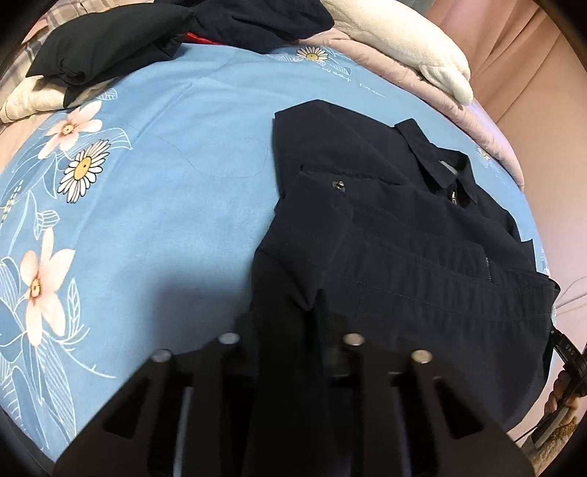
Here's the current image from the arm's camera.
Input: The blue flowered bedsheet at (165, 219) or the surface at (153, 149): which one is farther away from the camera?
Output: The surface at (153, 149) is more distant.
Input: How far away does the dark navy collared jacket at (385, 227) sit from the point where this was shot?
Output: It's roughly 17.2cm from the lens.
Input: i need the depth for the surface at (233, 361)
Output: The camera is 6.9cm from the surface at (233, 361).
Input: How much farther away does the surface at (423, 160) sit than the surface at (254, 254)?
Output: Roughly 10.3cm.
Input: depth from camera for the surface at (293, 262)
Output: About 13.3cm.
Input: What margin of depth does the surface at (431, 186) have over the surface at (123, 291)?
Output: 13.2cm.
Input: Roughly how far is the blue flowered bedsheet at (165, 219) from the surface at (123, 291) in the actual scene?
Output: It comes to 5.9cm.
